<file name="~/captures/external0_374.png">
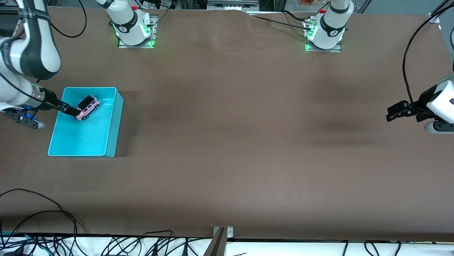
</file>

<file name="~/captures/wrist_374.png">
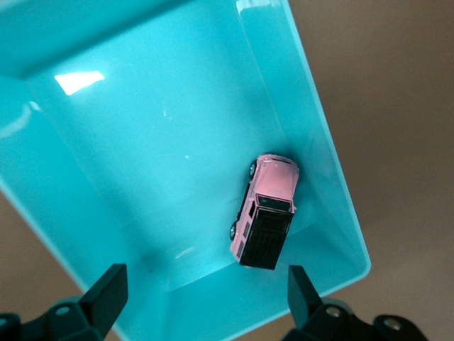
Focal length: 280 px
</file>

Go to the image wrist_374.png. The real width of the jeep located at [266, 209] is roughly 6cm.
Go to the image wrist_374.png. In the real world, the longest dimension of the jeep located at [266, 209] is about 13cm.
